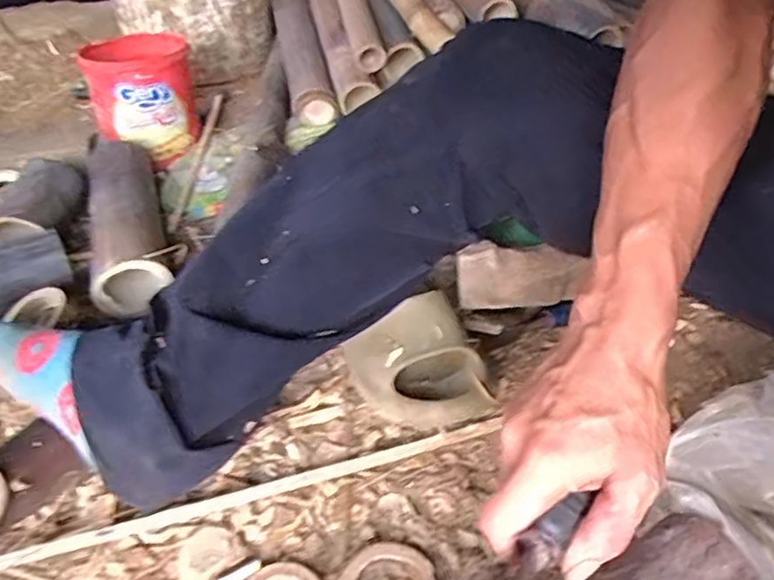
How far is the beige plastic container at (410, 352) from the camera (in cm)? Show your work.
Opposite edges: (403, 301), (471, 421)
Physical size ≈ 11.6 cm
Size in pixels = √((471 - 403)² + (421 - 301)²) = 138 px
Focal length ≈ 620 px
Depth = focal length × physical size / size in pixels = 620 × 11.6 / 138 = 52.1 cm
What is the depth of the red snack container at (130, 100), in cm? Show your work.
Opposite edges: (160, 32), (160, 167)
Physical size ≈ 19.2 cm
Size in pixels = 167 - 32 = 135 px
Depth = focal length × physical size / size in pixels = 620 × 19.2 / 135 = 88.2 cm
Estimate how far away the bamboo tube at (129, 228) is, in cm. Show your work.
Opposite edges: (127, 141), (131, 317)
Physical size ≈ 20.2 cm
Size in pixels = √((131 - 127)² + (317 - 141)²) = 176 px
Depth = focal length × physical size / size in pixels = 620 × 20.2 / 176 = 71.2 cm
